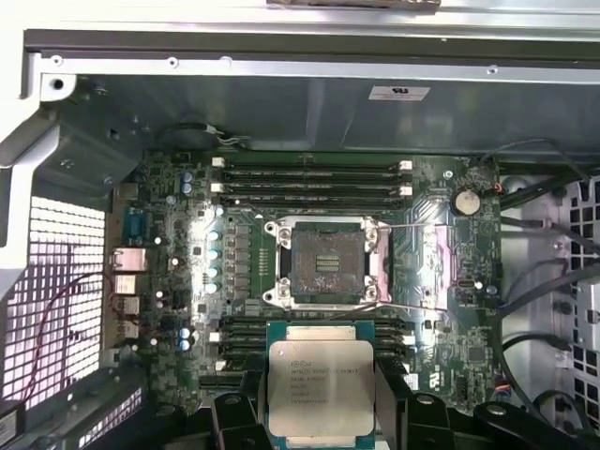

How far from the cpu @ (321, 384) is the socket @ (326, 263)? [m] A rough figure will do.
0.16 metres
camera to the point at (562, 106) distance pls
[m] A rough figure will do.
0.19 metres
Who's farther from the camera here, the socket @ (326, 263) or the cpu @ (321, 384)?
the socket
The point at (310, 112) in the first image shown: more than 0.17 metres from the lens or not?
yep
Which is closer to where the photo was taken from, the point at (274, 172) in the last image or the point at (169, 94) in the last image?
the point at (169, 94) in the last image
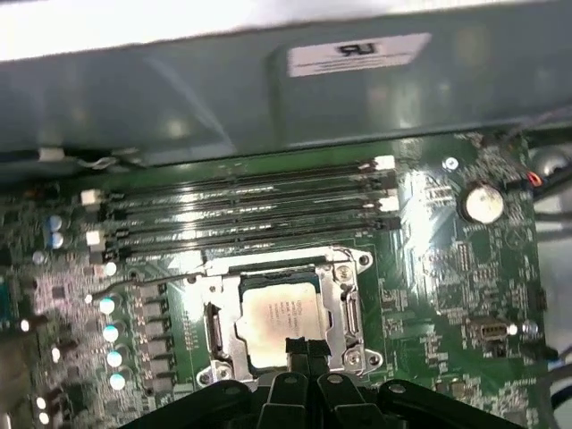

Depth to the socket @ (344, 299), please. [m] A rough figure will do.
0.19 metres
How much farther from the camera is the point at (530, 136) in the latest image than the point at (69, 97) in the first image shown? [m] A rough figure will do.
0.04 metres
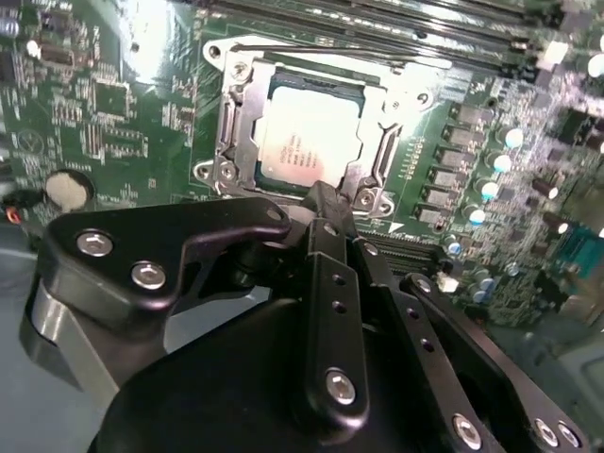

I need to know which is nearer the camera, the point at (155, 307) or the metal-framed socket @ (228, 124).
the point at (155, 307)
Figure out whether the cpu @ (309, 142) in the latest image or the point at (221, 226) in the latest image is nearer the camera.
the point at (221, 226) in the latest image
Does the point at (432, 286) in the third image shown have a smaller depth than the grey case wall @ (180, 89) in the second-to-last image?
nope
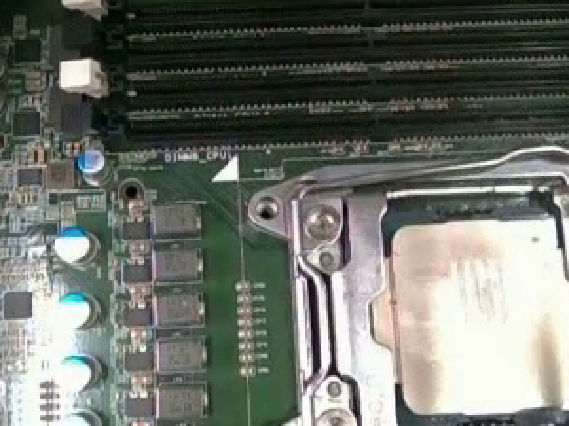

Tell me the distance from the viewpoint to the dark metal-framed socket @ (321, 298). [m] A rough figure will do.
0.17 metres
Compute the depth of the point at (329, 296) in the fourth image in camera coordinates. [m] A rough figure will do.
0.17 metres
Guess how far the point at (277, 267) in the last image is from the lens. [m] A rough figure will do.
0.18 metres
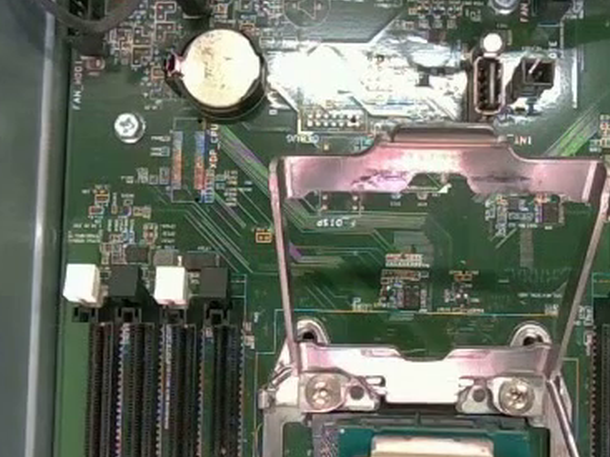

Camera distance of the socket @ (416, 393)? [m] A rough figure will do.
0.16 metres
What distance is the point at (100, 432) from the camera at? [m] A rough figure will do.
0.17 metres
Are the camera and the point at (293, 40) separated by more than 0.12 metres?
yep
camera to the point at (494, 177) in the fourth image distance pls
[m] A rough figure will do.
0.18 metres
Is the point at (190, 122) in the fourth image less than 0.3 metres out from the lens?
yep
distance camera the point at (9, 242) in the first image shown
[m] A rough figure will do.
0.17 metres
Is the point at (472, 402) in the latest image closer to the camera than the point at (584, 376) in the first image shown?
yep
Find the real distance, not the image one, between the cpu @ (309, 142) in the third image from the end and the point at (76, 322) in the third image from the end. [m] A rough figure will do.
0.13 metres
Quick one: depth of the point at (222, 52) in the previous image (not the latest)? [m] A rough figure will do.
0.19 metres
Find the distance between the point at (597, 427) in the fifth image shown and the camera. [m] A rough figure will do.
0.15 metres
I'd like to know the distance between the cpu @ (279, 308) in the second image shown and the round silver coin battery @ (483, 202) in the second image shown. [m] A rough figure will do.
0.12 metres
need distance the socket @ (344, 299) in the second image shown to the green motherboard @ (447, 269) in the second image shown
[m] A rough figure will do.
0.06 metres
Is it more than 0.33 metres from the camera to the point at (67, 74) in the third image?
nope
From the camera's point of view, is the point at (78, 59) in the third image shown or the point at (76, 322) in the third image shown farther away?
the point at (78, 59) in the third image shown
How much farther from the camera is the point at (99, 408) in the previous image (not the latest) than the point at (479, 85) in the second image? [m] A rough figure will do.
0.05 metres
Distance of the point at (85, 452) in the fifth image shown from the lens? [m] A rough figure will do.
0.17 metres
